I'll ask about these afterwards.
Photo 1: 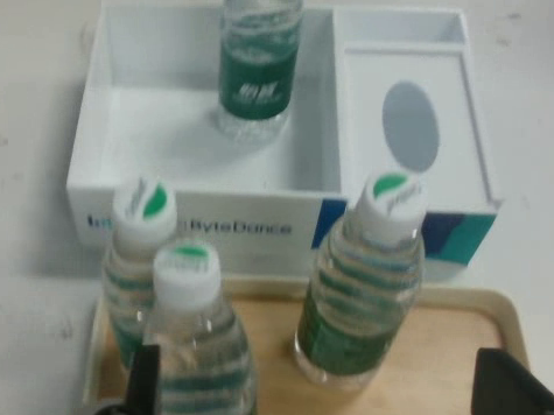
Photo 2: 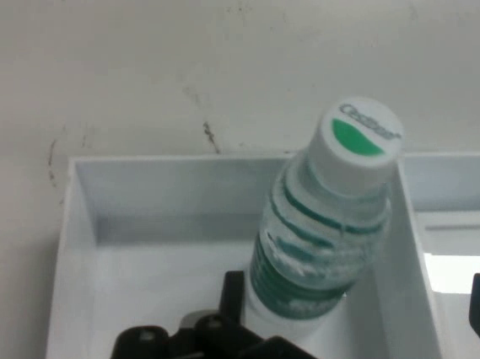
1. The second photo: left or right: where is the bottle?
right
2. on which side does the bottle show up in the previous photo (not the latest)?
right
